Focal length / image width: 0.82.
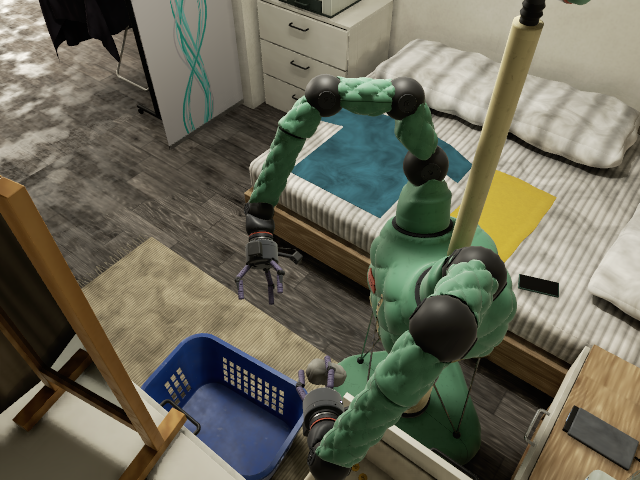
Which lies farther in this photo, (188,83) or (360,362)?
(188,83)

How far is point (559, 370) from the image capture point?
6.362 feet

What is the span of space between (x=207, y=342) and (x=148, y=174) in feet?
4.751

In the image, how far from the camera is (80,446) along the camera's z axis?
116.9cm

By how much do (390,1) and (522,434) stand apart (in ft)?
7.811

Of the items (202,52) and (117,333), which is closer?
(117,333)

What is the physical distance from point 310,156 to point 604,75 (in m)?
1.515

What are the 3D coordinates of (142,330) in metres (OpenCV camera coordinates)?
(-0.807, 0.411, 2.398)

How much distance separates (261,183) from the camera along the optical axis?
1.344 metres

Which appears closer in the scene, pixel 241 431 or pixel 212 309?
pixel 241 431

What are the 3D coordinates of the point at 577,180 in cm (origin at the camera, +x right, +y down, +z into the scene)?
(115.4, -26.7, 236.3)

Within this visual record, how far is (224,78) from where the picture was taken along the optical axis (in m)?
3.349

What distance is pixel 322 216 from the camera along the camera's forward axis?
232.8cm

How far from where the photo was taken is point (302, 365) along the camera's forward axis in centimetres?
227.8

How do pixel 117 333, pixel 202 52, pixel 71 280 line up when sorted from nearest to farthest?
pixel 71 280, pixel 117 333, pixel 202 52

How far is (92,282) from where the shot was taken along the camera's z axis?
2.584 meters

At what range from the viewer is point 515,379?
2240 millimetres

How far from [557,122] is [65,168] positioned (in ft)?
8.948

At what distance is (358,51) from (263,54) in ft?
2.205

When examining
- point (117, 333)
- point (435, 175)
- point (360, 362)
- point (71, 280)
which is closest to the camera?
point (71, 280)

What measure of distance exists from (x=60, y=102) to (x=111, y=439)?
3144 millimetres

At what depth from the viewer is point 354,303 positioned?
8.225 ft

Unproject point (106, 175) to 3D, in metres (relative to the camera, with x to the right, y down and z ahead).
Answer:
(-1.269, -0.383, 3.135)
